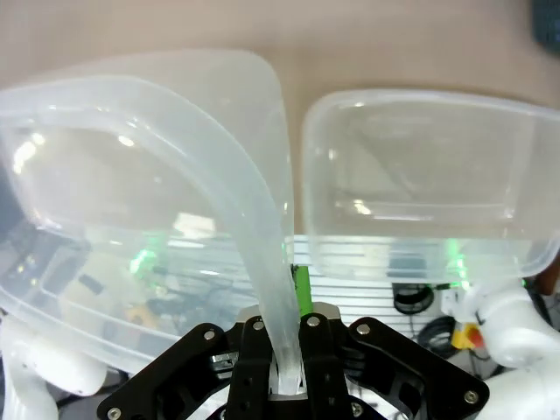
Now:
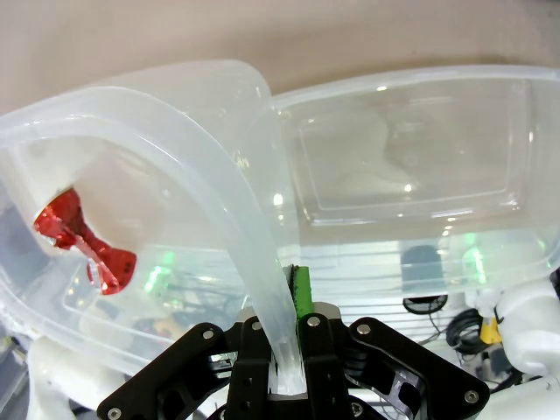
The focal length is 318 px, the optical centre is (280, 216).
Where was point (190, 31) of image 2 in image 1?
[267, 15]
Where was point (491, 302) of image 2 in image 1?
[471, 306]
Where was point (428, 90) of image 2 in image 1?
[460, 113]
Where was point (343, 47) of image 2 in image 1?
[402, 64]
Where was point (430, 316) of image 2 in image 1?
[411, 318]
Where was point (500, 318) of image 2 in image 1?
[482, 319]
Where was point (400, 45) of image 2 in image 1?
[447, 72]
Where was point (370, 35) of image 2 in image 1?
[426, 59]
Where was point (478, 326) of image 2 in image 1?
[448, 334]
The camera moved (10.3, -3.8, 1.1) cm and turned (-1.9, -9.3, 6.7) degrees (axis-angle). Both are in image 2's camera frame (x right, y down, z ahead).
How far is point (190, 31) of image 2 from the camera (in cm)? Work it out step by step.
Match in image 1: (267, 15)
Lens distortion: too large to triangulate
Depth by eye: about 28.6 cm
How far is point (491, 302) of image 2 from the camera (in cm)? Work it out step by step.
Match in image 1: (471, 306)
Lens distortion: too large to triangulate
Depth by eye: about 41.2 cm
